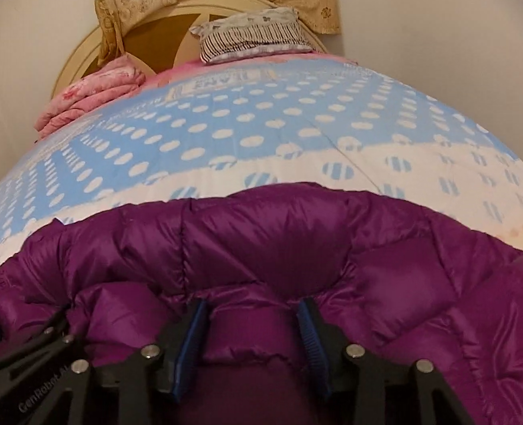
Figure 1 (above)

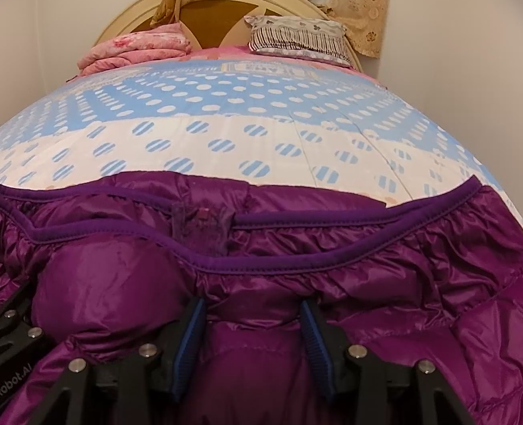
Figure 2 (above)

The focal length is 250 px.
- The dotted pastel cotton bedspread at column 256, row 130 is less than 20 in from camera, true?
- Yes
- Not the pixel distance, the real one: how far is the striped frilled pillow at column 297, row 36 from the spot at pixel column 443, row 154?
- 44.5 in
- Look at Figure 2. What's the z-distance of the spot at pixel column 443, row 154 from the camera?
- 13.8 in
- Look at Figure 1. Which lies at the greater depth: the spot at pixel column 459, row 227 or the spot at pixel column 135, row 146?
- The spot at pixel column 135, row 146
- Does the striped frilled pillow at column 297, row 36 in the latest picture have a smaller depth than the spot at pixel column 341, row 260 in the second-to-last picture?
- No
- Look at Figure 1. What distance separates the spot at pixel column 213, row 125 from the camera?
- 13.4 in
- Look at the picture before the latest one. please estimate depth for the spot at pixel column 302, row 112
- 13.5 in
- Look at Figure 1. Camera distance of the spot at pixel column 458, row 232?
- 4.6 in
